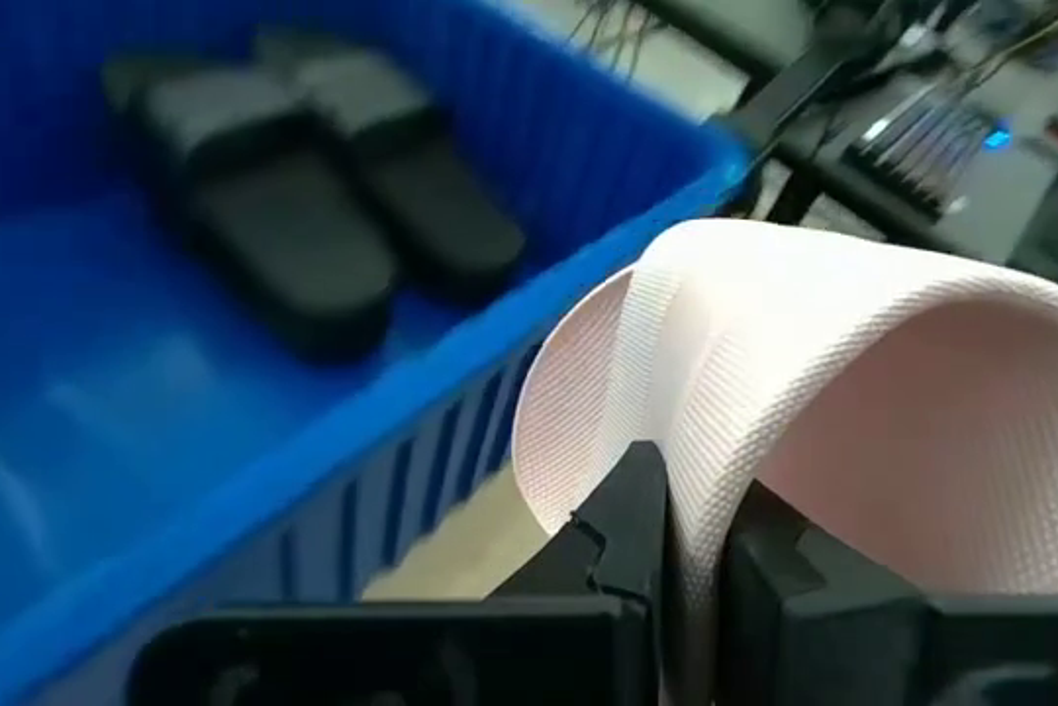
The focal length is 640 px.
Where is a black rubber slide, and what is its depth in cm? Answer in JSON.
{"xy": [259, 202], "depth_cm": 44.3}
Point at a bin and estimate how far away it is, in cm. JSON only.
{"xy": [281, 491], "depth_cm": 21.6}
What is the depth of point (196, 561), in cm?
19.4
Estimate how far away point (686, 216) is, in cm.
40.4
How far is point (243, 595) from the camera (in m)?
0.240
